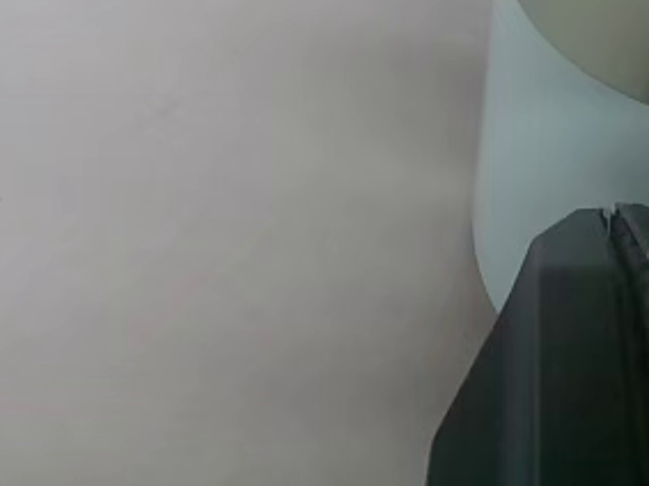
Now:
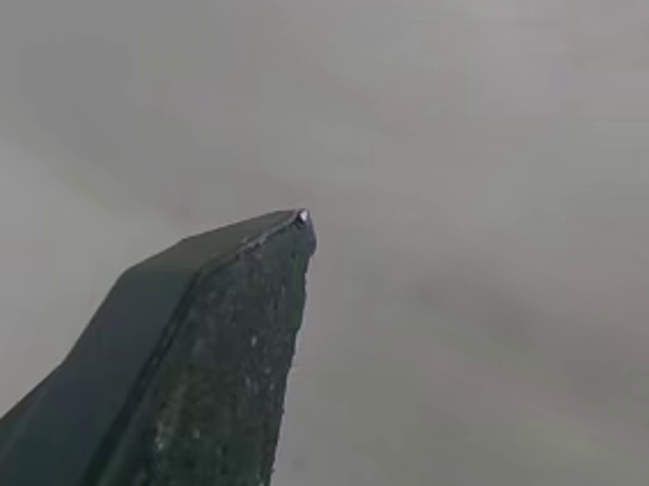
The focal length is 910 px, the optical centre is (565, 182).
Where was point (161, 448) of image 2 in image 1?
on the gripper
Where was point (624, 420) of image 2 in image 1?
out of view
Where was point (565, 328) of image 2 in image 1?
out of view
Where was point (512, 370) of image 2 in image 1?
out of view
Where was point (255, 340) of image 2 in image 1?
on the gripper
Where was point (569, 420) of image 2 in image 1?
out of view
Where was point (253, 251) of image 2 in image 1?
on the gripper
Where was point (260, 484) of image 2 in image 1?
on the gripper
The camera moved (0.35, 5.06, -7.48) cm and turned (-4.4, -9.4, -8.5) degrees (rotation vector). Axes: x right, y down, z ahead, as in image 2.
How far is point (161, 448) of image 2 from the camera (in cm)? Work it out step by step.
Same point in image 1: it moves with the camera, so can't triangulate
Depth ≈ 6.3 cm
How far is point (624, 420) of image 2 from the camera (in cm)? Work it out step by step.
Same point in image 1: out of view, so can't triangulate
Depth ≈ 14.4 cm
